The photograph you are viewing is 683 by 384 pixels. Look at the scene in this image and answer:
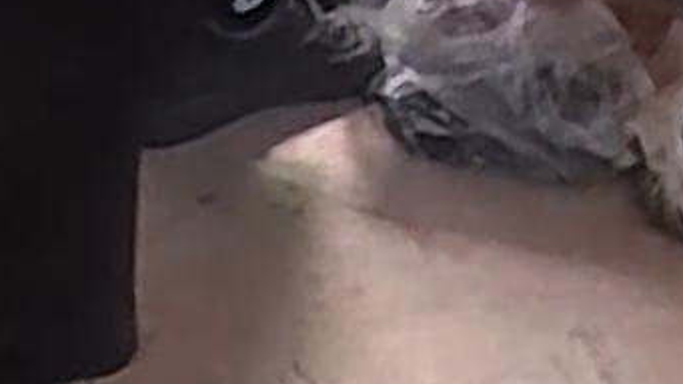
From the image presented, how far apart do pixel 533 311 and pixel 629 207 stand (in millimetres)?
143

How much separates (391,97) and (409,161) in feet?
0.189

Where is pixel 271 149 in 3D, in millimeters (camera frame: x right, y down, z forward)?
(-50, -30, 1074)

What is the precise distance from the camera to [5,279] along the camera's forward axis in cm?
73.7

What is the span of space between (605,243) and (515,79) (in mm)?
132

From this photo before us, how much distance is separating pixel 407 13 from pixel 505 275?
237 mm

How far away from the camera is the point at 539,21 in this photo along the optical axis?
1.118 m

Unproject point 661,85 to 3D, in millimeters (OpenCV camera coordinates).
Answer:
(236, -79, 1150)

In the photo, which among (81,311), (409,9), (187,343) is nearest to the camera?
(81,311)

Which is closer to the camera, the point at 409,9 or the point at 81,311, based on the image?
the point at 81,311

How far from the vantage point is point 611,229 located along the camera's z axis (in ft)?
3.538

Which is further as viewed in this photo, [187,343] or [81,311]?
[187,343]

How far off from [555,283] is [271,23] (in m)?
0.265

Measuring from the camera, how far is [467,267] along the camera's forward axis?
1.024 metres

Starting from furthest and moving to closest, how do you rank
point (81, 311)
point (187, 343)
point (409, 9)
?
point (409, 9) → point (187, 343) → point (81, 311)

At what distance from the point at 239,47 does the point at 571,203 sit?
0.859 feet

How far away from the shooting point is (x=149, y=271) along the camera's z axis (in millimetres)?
921

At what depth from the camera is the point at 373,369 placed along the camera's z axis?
0.933m

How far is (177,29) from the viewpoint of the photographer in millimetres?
1029

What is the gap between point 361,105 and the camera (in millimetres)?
1132

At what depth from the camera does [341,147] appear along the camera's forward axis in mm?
1107

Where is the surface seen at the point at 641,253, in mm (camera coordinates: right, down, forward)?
(207, 43, 1064)
